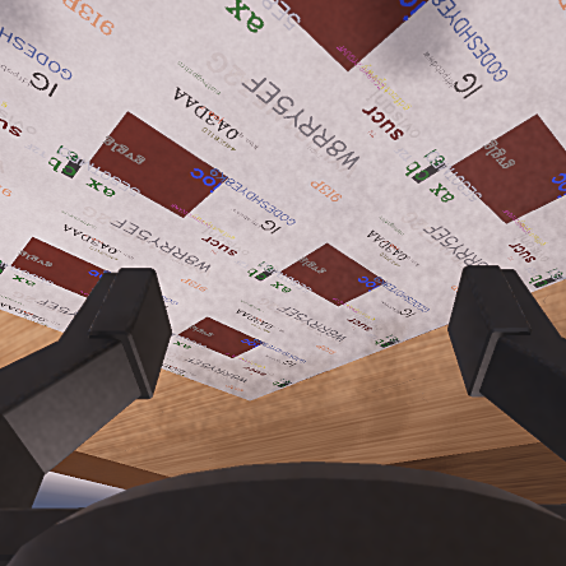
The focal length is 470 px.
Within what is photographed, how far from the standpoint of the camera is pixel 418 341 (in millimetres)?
200

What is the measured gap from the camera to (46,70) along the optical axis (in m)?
0.109

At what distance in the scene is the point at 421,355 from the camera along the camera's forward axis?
0.210 m

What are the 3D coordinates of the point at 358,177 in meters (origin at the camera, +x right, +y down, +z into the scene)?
(0.021, -0.029, 0.127)

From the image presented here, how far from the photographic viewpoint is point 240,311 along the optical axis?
19.1cm

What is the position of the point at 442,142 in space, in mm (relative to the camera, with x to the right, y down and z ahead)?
(40, -35, 114)

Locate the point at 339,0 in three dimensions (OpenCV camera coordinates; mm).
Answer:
(11, -56, 89)

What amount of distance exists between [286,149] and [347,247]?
4.4cm

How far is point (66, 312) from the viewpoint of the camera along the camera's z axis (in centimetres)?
20.3

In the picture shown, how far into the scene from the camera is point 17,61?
0.107 metres

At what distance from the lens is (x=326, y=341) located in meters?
0.206

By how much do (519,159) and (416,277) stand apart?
5.6 centimetres

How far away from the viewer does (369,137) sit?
11.5cm

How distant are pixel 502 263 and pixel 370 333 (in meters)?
0.064

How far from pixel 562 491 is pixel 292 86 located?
529mm

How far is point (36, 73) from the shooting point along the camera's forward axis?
10.9 centimetres
